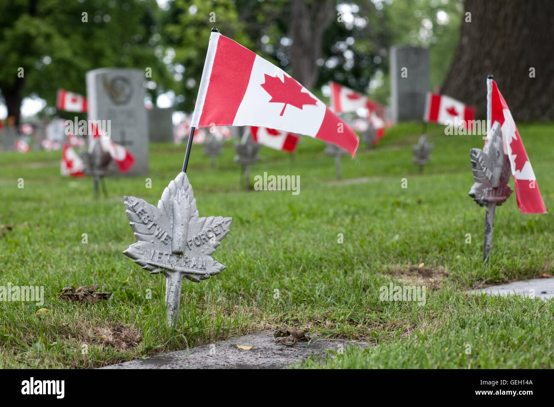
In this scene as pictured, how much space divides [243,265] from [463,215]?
2.67 metres

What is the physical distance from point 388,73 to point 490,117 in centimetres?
3656

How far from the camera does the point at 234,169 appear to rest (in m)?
14.2

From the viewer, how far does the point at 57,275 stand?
3.75m

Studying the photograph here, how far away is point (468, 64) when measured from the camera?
614 inches

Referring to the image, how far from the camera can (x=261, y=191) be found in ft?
30.7

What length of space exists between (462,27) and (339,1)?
1533 centimetres

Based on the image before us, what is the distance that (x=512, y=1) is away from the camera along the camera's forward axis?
1448 centimetres

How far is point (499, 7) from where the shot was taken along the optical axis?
48.1ft

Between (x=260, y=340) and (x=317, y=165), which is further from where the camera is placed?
(x=317, y=165)

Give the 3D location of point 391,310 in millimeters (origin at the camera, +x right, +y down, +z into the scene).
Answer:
(624, 585, 3146)

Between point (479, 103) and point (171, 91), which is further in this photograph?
point (171, 91)

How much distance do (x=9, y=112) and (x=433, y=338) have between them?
3579 cm

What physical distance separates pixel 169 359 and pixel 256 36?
104ft

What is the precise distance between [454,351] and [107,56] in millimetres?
31215

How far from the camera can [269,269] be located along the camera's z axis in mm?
3961

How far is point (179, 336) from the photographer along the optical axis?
9.20 feet

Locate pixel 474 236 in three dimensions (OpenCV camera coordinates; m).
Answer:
(1.66, 0.28, 4.85)

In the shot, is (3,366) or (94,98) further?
(94,98)

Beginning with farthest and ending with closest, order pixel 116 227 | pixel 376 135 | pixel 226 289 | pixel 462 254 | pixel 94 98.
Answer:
1. pixel 376 135
2. pixel 94 98
3. pixel 116 227
4. pixel 462 254
5. pixel 226 289

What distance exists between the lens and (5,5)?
2992 cm

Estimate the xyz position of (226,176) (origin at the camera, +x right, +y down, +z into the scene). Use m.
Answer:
(-1.08, -0.59, 12.38)

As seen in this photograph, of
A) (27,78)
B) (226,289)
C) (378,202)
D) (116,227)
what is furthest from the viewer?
(27,78)
